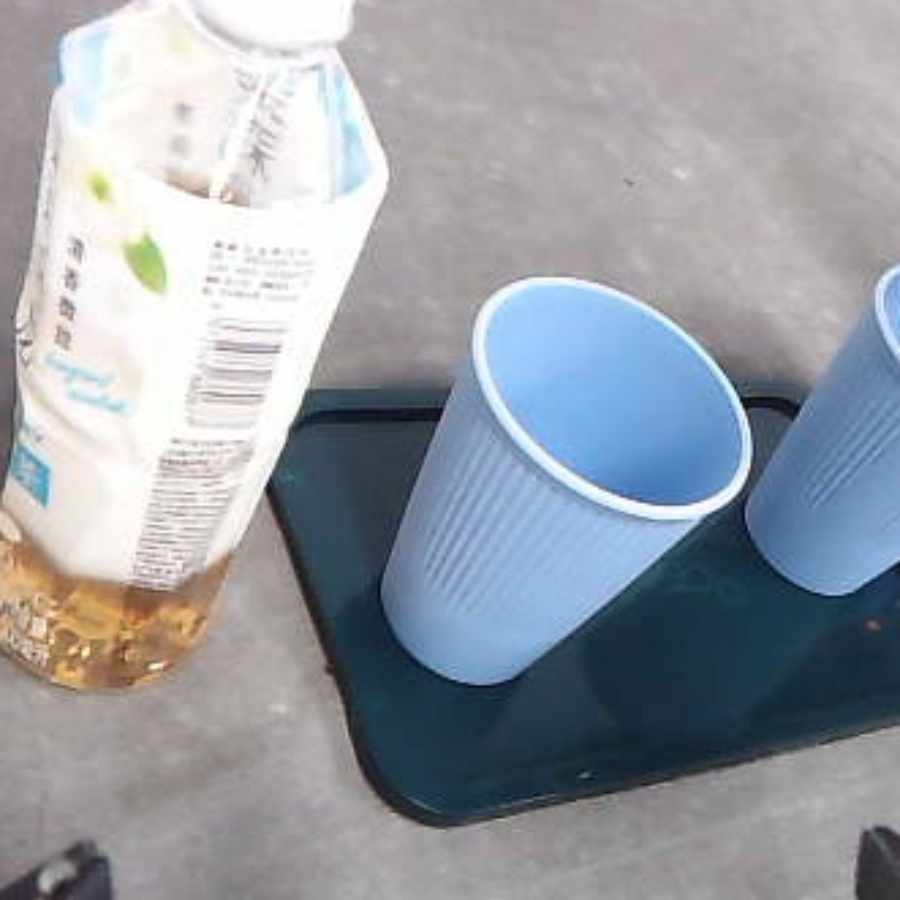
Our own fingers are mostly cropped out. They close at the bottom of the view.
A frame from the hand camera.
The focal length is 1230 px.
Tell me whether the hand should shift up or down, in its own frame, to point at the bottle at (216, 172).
Up.
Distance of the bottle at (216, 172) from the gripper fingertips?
16 cm.
